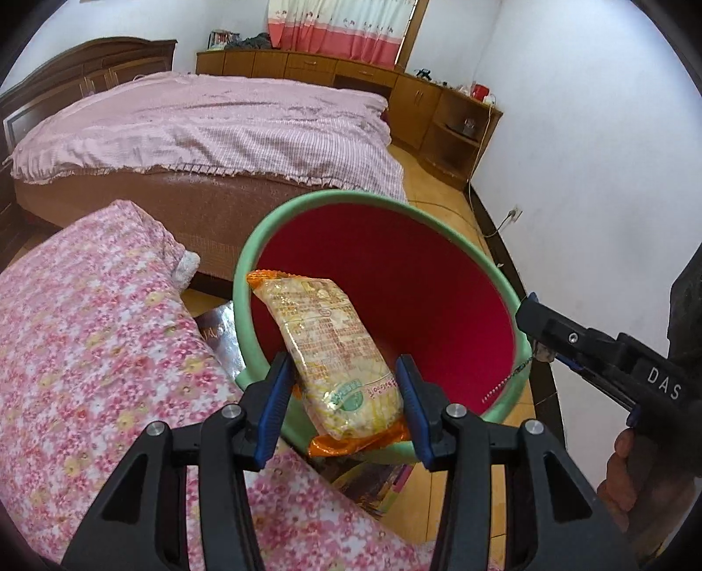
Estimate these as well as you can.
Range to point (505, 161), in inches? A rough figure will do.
56 inches from the camera.

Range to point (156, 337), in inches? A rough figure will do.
6 inches from the camera.

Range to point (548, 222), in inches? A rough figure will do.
40 inches from the camera.

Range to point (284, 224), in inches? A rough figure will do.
9 inches from the camera.

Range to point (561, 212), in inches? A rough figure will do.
36 inches from the camera.

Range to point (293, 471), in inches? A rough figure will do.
5 inches from the camera.

